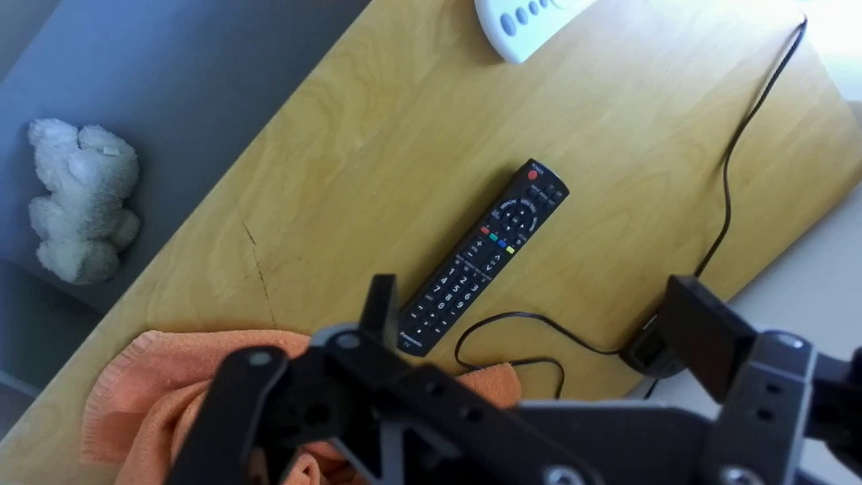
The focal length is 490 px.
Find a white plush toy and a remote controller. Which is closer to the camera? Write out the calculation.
White plush toy: pixel (85, 226), depth ≈ 54.4 cm
Remote controller: pixel (531, 197), depth ≈ 42.5 cm
Depths: 42.5 < 54.4
Answer: remote controller
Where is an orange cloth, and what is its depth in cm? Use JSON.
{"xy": [145, 399], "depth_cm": 44.1}
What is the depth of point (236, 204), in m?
0.40
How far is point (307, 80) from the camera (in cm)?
37.6
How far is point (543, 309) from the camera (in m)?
0.50
